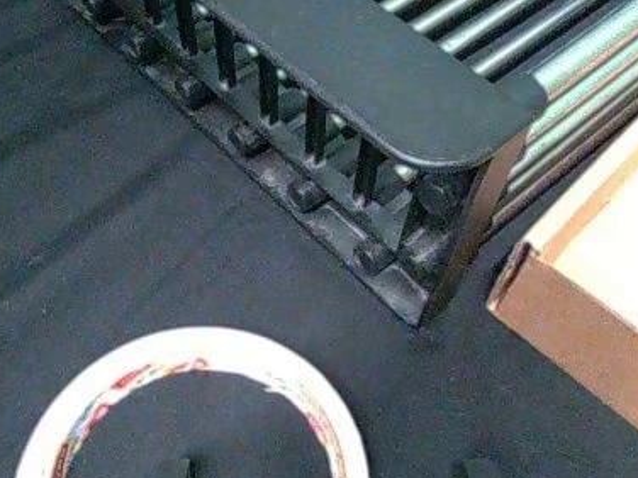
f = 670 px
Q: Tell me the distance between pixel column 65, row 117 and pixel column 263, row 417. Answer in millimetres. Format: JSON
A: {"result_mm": 145}
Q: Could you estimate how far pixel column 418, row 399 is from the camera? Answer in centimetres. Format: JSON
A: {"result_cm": 19.6}
